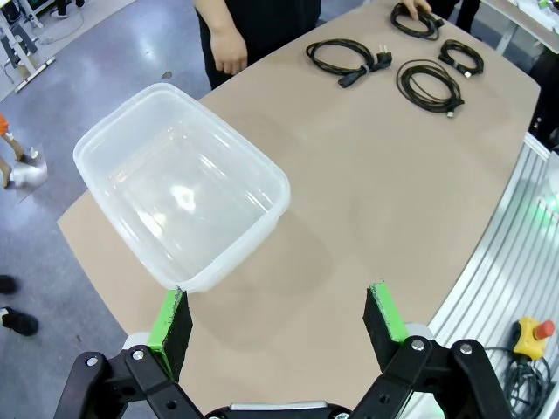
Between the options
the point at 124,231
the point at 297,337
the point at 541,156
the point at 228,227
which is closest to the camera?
the point at 124,231

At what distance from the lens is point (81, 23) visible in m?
2.481

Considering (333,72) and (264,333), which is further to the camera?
(333,72)

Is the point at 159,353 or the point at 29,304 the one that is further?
the point at 29,304

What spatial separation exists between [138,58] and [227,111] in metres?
2.037

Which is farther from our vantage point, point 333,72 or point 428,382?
point 333,72

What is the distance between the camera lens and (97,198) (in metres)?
0.393

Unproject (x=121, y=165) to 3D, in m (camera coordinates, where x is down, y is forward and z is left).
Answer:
(-0.091, 0.534, 0.291)

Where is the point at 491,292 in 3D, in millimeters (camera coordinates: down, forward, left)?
(176, 586, -477)

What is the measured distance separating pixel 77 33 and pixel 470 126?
3482 mm

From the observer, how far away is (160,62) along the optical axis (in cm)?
203.9

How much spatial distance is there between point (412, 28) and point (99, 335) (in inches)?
68.58

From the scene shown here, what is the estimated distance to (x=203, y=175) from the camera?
536mm

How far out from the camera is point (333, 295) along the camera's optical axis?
0.456 meters

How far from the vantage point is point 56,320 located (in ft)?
4.173

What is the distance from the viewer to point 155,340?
101 millimetres

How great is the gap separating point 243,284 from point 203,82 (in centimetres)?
179.3

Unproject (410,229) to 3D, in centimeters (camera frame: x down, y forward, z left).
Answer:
(2.4, 49.9, -22.1)

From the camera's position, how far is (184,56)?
2.046 meters

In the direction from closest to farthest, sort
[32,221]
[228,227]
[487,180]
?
[228,227] < [487,180] < [32,221]

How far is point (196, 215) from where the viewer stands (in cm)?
50.5

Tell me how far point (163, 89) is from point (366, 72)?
1.421ft

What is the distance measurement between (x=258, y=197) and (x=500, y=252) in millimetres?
585
